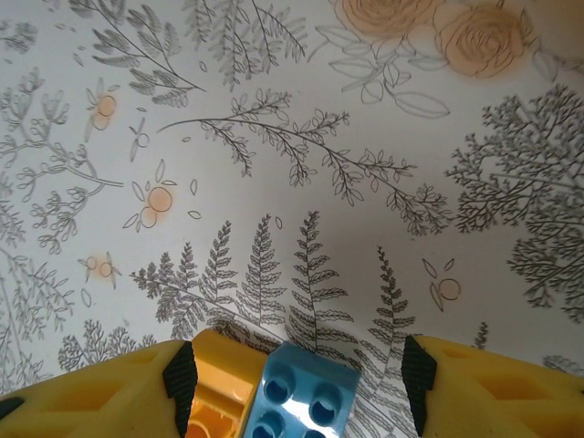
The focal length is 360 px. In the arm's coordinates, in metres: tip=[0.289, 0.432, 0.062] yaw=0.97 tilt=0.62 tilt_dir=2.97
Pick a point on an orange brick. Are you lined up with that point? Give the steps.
Orange brick: at (216, 389)
Going straight down, the gripper lands at: (331, 325)
Error right in the picture ≈ -0.039 m
Error up in the picture ≈ -0.019 m
Picture right, in the arm's axes = (cos(yaw), sin(yaw)) = (cos(0.97), sin(0.97)) = (0.565, 0.825)
Picture up, in the arm's axes = (-sin(yaw), cos(yaw)) = (-0.825, 0.565)
Move = error right × picture right + error up × picture up = -0.039 × (0.565, 0.825) + (-0.019) × (-0.825, 0.565) = (-0.006, -0.043) m
Goal = tip + move = (0.289, 0.432) + (-0.006, -0.043) = (0.283, 0.389) m
Length of the move = √((-0.006)² + (-0.043)²) = 0.043 m
Lined up (within 0.02 m)? 0.043 ≥ 0.02, so no
